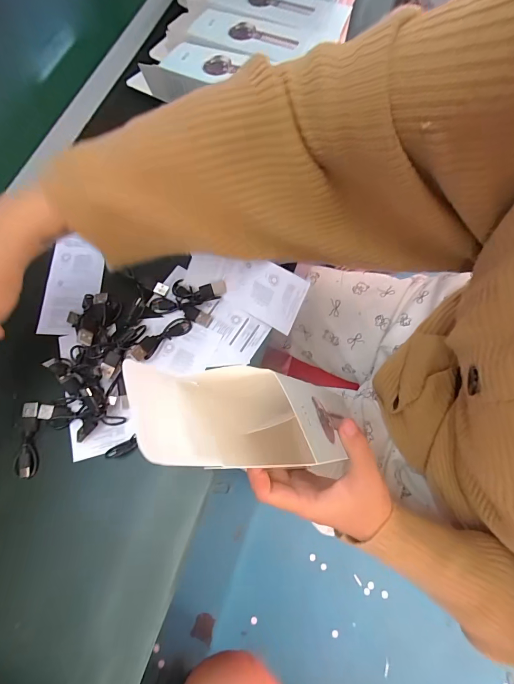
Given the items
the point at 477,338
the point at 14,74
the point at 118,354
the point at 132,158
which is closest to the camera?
the point at 132,158

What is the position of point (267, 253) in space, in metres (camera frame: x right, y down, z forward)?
(0.009, -0.076, 0.297)

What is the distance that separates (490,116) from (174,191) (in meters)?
0.187

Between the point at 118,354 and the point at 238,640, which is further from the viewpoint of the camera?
the point at 238,640

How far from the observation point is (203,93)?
23.5cm

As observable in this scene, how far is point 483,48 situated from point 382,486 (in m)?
0.276

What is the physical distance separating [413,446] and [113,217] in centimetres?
36.5

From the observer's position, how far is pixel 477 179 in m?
0.233

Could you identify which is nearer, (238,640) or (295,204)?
(295,204)

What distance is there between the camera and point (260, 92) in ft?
0.756

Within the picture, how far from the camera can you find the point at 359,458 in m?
0.265

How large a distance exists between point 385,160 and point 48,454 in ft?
1.195

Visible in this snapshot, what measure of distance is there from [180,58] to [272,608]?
1.136 m

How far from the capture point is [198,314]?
13.08 inches

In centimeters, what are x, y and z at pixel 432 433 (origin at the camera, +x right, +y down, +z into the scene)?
(18.4, 9.6, 36.9)

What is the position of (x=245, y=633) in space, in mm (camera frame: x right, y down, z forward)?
(-30, 722, 839)

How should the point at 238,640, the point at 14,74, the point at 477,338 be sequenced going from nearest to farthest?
the point at 477,338
the point at 14,74
the point at 238,640

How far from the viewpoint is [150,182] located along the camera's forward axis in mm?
224

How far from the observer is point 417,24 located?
0.640 ft

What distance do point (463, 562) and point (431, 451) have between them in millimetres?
113

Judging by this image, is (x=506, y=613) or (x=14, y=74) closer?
(x=506, y=613)

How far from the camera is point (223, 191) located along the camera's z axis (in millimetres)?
246

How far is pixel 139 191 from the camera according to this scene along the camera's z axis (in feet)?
0.730
